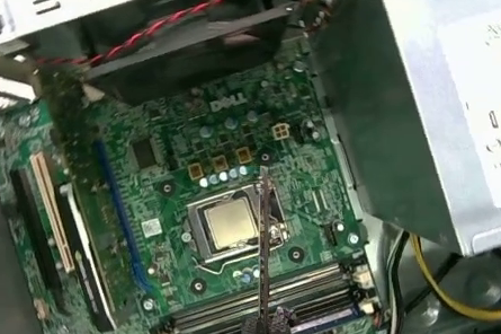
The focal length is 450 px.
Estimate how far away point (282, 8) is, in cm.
18.4
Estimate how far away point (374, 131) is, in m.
0.251
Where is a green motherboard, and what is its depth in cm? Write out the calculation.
Position in the image: (131, 203)
Opposite edges: (16, 244), (347, 186)
Size in pixels = sqrt((347 - 16)^2 + (244 - 186)^2) = 336 px
True size: about 24.6 cm
Distance = focal length * true size / size in pixels = 450 * 24.6 / 336 = 32.9 cm
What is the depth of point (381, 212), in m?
0.289
